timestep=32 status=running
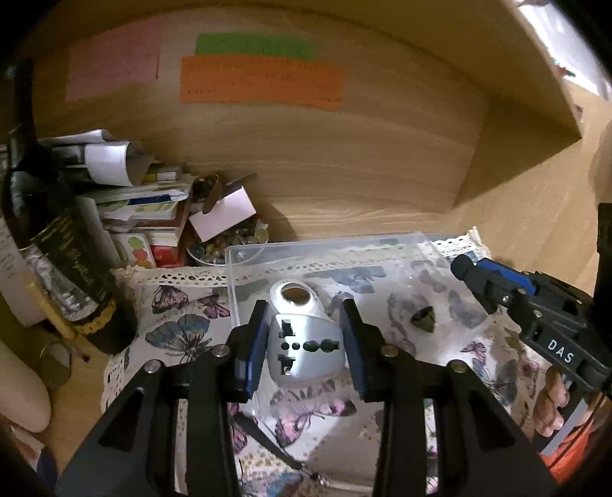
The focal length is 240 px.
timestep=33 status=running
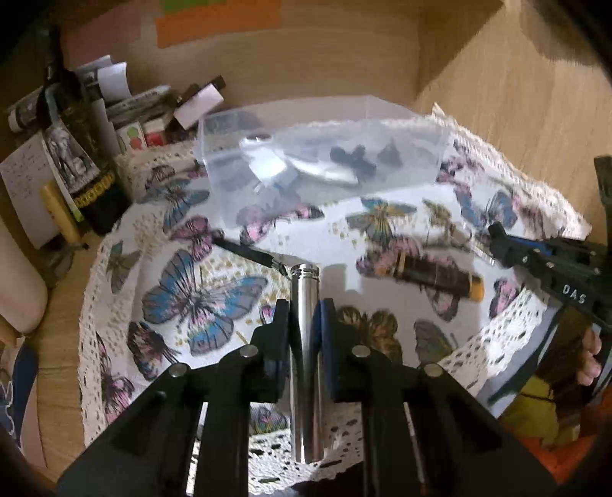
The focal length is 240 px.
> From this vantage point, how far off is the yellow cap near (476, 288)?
Roughly 14.1 cm.
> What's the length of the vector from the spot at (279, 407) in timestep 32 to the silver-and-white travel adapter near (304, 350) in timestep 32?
Roughly 11.6 cm.
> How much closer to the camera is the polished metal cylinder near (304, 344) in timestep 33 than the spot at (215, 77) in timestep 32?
10.2 cm.
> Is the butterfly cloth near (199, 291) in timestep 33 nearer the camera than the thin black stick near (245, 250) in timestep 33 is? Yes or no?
Yes.
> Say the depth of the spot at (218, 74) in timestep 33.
Roughly 29.1 cm.
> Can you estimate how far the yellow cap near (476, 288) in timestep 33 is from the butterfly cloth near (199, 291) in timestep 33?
Roughly 20.6 cm.
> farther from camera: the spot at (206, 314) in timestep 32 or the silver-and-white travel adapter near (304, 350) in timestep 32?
The spot at (206, 314) in timestep 32.
